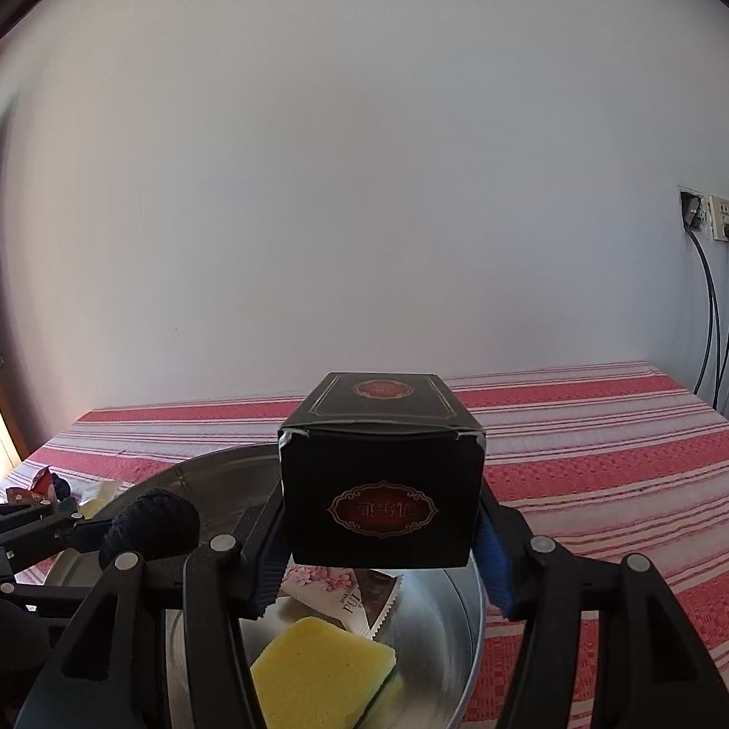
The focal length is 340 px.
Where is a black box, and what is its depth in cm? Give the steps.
Position in the image: (382, 499)
Opposite edges: (281, 470), (482, 470)
Size in the image = 482 - 281 = 201 px
Real size ≈ 5.2 cm
Distance = focal length × real size / size in the image = 340 × 5.2 / 201 = 8.8 cm
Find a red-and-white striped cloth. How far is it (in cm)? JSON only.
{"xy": [629, 466], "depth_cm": 23.6}
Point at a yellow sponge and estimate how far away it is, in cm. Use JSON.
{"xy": [321, 673], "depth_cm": 10.9}
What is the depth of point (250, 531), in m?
0.078
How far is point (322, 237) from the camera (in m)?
0.418
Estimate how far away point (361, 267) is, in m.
0.431
